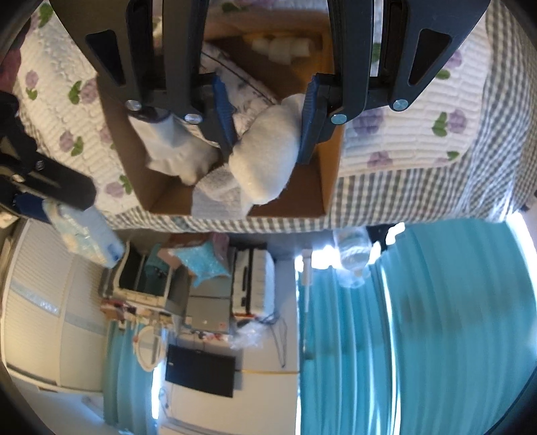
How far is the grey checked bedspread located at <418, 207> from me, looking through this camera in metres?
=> 0.33 m
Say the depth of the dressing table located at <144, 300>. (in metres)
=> 1.44 m
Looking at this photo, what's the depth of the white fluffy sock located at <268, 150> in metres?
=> 0.09 m
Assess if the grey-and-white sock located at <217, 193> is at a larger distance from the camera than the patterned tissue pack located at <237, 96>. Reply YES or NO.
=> NO
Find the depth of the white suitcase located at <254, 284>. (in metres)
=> 1.50 m
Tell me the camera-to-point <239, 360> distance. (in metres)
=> 1.43 m
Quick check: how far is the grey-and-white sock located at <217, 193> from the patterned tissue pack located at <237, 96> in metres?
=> 0.11 m
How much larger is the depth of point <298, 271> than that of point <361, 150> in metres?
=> 1.69 m
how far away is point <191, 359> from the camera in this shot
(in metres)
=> 1.40 m
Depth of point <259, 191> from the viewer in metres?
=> 0.09 m
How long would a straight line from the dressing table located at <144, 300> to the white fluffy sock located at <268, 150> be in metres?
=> 1.93 m
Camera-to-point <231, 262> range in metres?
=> 1.62 m
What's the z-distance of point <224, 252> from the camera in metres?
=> 1.50 m
